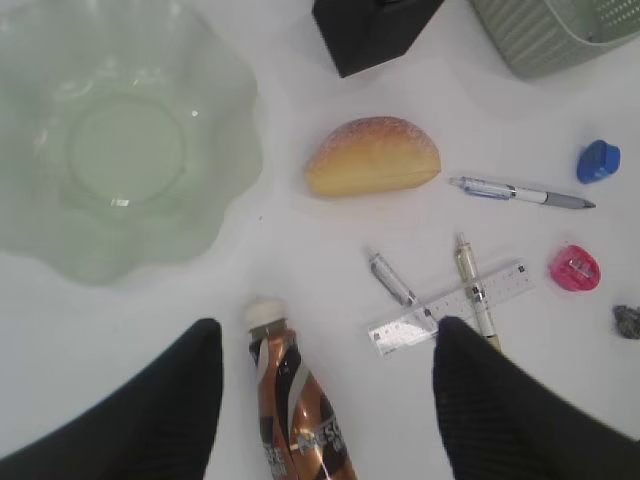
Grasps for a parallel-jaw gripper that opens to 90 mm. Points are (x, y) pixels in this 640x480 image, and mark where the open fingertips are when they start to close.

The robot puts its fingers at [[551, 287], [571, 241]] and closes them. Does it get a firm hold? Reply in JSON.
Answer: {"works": true}

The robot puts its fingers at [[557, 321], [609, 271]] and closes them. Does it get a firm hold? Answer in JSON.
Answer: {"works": false, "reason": "slips"}

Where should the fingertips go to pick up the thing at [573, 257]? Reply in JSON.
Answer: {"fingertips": [[562, 234], [577, 302]]}

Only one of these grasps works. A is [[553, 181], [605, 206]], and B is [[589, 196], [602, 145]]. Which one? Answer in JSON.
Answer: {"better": "B", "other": "misses"}

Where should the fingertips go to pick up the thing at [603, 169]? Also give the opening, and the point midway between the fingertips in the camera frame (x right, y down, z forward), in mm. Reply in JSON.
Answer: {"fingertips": [[566, 133], [613, 194]], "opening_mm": 75, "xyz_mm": [263, -58, 485]}

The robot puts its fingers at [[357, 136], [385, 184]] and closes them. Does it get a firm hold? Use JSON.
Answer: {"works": false, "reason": "too_narrow"}

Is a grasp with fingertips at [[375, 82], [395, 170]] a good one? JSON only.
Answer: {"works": false, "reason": "finger_hits_object"}

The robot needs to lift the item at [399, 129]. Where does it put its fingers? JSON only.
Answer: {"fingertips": [[365, 114], [376, 205]]}

